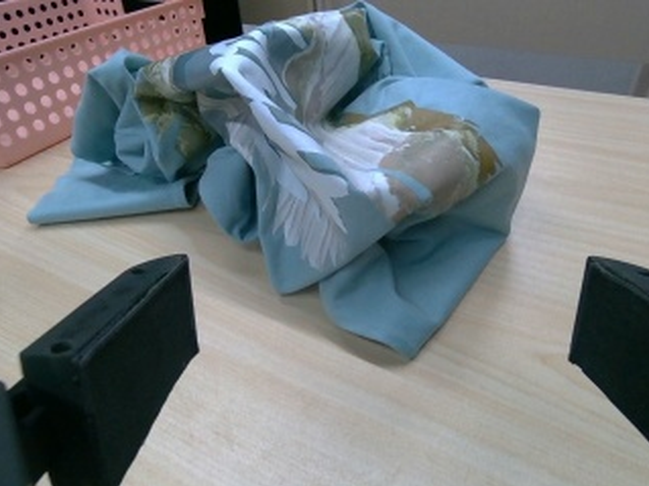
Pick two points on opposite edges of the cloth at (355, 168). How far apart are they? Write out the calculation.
Actual size ≈ 27.3 cm
Opposite edges: (91, 73), (510, 224)
Size in the image = √((510 - 91)² + (224 - 73)²) = 445 px
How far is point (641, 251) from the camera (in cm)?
26.0
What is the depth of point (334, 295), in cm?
21.9
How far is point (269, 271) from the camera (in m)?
0.24
